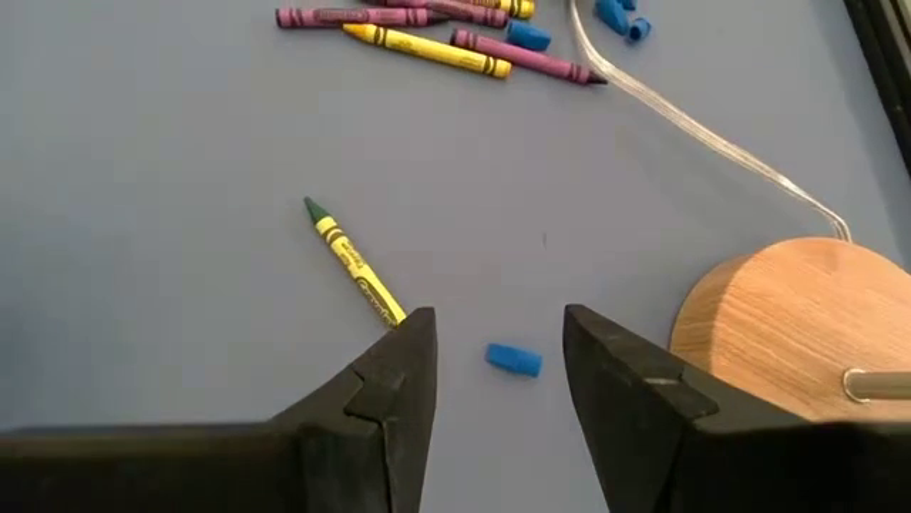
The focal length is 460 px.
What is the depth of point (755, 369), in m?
0.20
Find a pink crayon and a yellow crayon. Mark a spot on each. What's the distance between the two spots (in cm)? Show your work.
Pink crayon: at (466, 40), depth ≈ 25.1 cm
Yellow crayon: at (434, 50), depth ≈ 24.6 cm
Difference across the image ≈ 1.8 cm
Depth difference = 25.1 - 24.6 = 0.5 cm
Straight-line distance = √(difference across the image² + depth difference²) = √(1.8² + 0.5²) = 1.9 cm
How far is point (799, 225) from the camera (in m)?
0.26
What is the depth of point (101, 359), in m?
0.19
